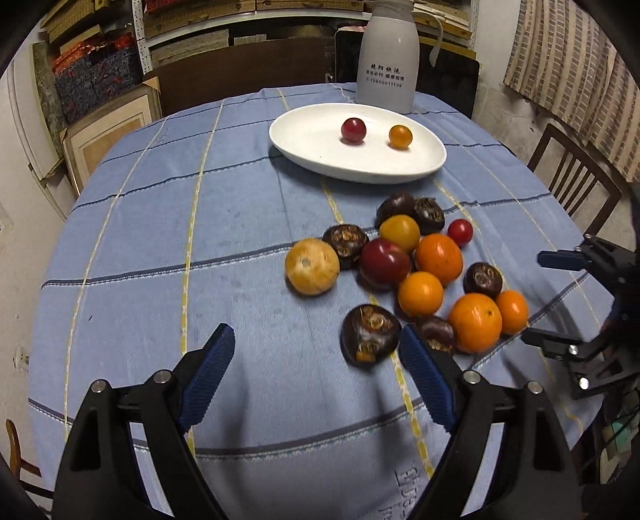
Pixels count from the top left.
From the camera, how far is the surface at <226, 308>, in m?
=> Maybe 0.189 m.
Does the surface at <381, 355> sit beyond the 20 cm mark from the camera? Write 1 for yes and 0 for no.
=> 0
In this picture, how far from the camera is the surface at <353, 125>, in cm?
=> Looks like 32.0 cm.
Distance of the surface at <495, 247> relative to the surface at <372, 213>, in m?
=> About 0.152 m, straight-line.
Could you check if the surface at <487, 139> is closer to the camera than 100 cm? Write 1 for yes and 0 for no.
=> 1
